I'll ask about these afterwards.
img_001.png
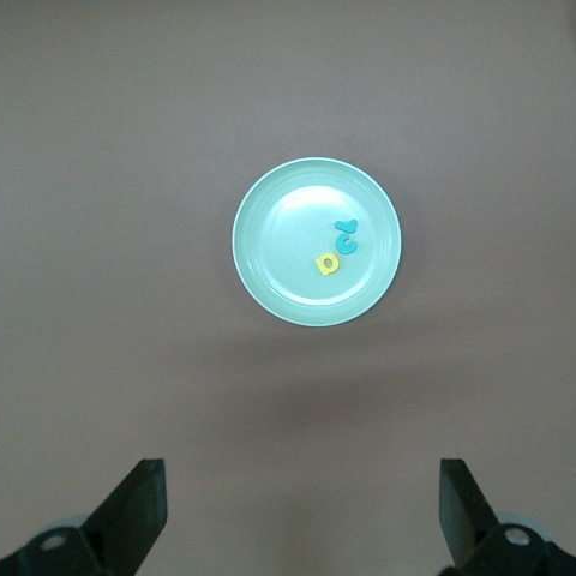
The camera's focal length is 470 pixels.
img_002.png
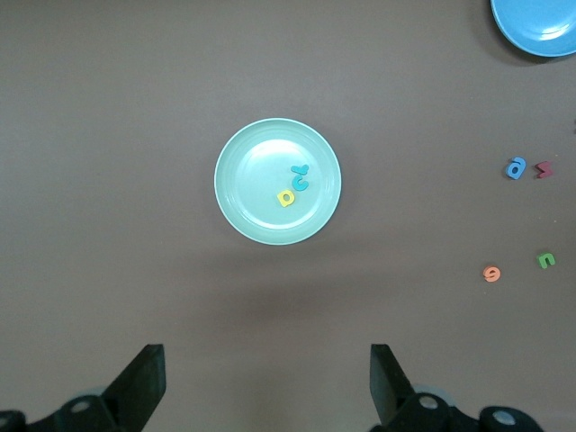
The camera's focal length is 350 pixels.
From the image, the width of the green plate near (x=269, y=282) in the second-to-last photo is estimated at 20 cm.
